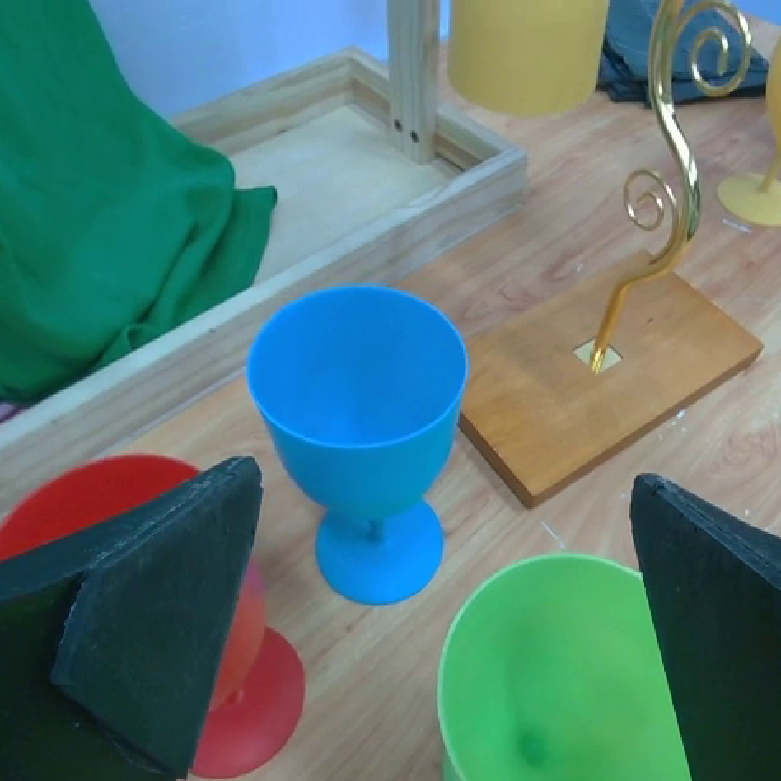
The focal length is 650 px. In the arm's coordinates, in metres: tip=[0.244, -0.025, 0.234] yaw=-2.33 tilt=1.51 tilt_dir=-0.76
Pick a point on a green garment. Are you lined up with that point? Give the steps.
Green garment: at (73, 229)
Spot straight below the gripper: (444, 696)
Offset right in the image ≈ -0.236 m
Offset up in the image ≈ 0.243 m
Image right, in the arm's axes = (cos(yaw), sin(yaw)) = (cos(-2.33), sin(-2.33)) = (-0.688, -0.725)
Image up, in the arm's axes = (-sin(yaw), cos(yaw)) = (0.725, -0.688)
Move = offset right * image right + offset up * image up = -0.236 * (-0.688, -0.725) + 0.243 * (0.725, -0.688) = (0.339, 0.004) m
New position = tip + move = (0.244, -0.025) + (0.339, 0.004) = (0.583, -0.021) m
Length of the move = sqrt(0.339^2 + 0.004^2) = 0.339 m
Lined up (within 0.02 m)? 0.339 >= 0.02, so no
